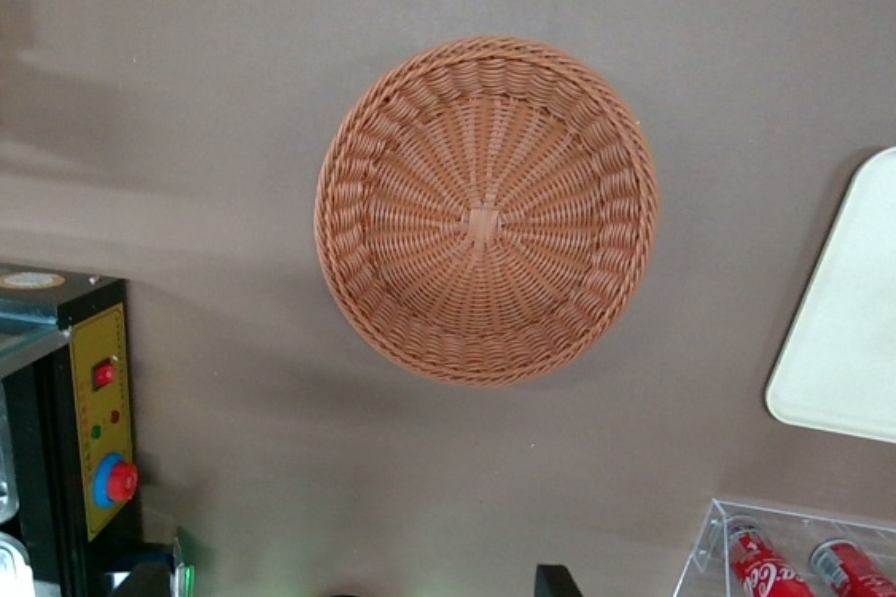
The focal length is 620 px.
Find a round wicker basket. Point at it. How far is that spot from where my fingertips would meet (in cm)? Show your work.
Where the fingertips would meet: at (357, 574), depth ≈ 16.3 cm
Round wicker basket: at (486, 209), depth ≈ 56.9 cm
Forward = object depth − fingertip depth = 56.9 − 16.3 = 40.6 cm
Right of the fingertips ≈ 8.8 cm
Down from the fingertips ≈ -20.6 cm
Distance = √(forward² + right² + down²) = √(40.6² + 8.8² + (-20.6)²) = 46.4 cm
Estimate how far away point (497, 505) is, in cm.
69.5
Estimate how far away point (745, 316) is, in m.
0.594
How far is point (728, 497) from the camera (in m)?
0.665
